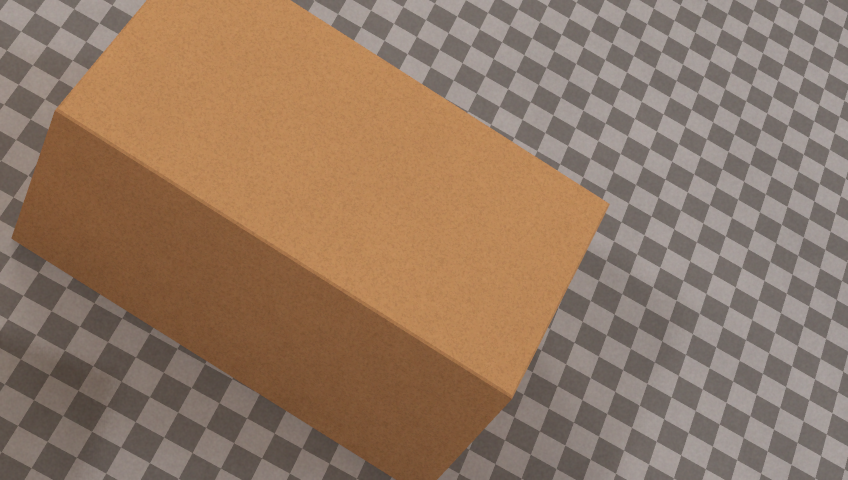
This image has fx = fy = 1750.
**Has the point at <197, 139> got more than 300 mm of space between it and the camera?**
Yes

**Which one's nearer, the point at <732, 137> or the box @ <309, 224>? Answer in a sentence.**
The box @ <309, 224> sits closer.

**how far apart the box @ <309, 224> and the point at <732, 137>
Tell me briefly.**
approx 299 mm

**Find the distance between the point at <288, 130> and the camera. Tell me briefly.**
Around 636 mm.

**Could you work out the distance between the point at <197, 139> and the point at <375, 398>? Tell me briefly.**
~116 mm

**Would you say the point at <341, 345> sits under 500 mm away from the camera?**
No

